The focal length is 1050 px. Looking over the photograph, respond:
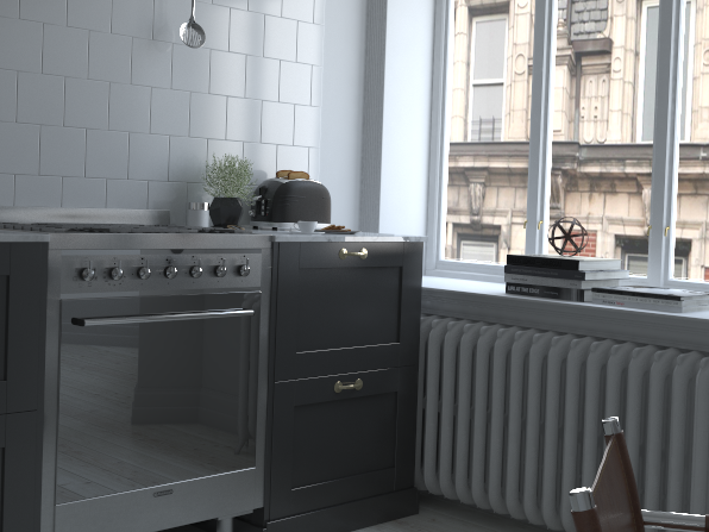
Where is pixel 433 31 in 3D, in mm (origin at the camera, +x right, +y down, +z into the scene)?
(349, -1034, 4619)

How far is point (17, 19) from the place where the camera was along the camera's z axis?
3.40 meters

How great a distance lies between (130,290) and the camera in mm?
3061

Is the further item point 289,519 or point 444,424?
point 444,424

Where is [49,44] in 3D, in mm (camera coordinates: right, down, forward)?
(-1007, -731, 3481)

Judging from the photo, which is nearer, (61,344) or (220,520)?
(61,344)

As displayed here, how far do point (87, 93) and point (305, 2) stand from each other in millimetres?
1058

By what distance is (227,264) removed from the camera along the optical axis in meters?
3.29

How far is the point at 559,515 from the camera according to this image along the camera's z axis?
11.7 feet

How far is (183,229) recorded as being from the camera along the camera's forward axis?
3330 millimetres

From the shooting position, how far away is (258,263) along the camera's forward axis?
11.1 ft

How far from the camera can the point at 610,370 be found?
11.0 feet

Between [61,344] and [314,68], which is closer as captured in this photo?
[61,344]

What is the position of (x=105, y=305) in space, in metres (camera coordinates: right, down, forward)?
(-0.70, 0.11, 3.00)

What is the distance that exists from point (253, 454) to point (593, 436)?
3.59ft

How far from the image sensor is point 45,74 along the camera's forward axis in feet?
11.4

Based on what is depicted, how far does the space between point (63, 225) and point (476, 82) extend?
2012 mm

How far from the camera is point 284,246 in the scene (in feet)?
11.3

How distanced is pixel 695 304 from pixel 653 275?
1.50ft

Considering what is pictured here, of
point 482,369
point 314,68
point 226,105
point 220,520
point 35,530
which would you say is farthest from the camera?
point 314,68

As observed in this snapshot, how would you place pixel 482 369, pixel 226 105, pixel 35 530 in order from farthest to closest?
pixel 226 105 > pixel 482 369 > pixel 35 530

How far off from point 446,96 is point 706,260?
1.41 m

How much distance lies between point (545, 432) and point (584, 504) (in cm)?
240
